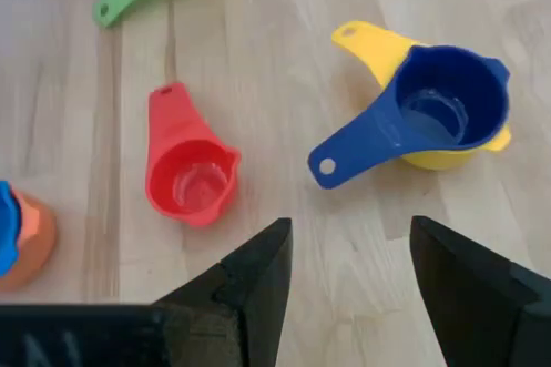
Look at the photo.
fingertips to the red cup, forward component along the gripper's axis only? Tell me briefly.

14.3 cm or so.

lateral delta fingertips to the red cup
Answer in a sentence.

That's 10.0 cm left.

